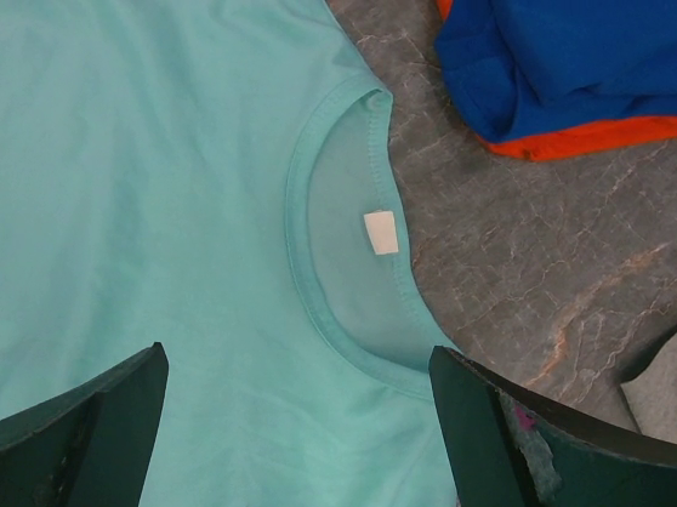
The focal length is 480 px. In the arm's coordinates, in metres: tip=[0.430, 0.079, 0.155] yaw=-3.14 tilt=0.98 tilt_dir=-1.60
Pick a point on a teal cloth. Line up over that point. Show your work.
Teal cloth: pixel (144, 172)
Spot straight below the gripper: (289, 353)
Gap right in the image ≈ -0.088 m
Gap up in the image ≈ 0.110 m
Image right, in the arm's axes = (cos(yaw), sin(yaw)) = (cos(-3.14), sin(-3.14)) = (-1.000, -0.002)
Image up, in the arm's axes = (-sin(yaw), cos(yaw)) = (0.002, -1.000)
Move = gap right × image right + gap up × image up = -0.088 × (-1.000, -0.002) + 0.110 × (0.002, -1.000) = (0.088, -0.110) m
New position = tip + move = (0.430, 0.079) + (0.088, -0.110) = (0.518, -0.031) m
Distance to move = √(0.088² + (-0.110)²) = 0.141 m
Lined up before moving (within 0.02 m)? 0.141 ≥ 0.02, so no
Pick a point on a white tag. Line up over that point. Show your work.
White tag: pixel (380, 223)
Spot straight below the gripper: (289, 353)
Gap right in the image ≈ 0.055 m
Gap up in the image ≈ 0.077 m
Image right, in the arm's axes = (cos(yaw), sin(yaw)) = (cos(-3.14), sin(-3.14)) = (-1.000, -0.002)
Image up, in the arm's axes = (-sin(yaw), cos(yaw)) = (0.002, -1.000)
Move = gap right × image right + gap up × image up = 0.055 × (-1.000, -0.002) + 0.077 × (0.002, -1.000) = (-0.055, -0.077) m
New position = tip + move = (0.430, 0.079) + (-0.055, -0.077) = (0.375, 0.002) m
Distance to move = √((-0.055)² + (-0.077)²) = 0.095 m
Lined up before moving (within 0.02 m)? 0.095 ≥ 0.02, so no
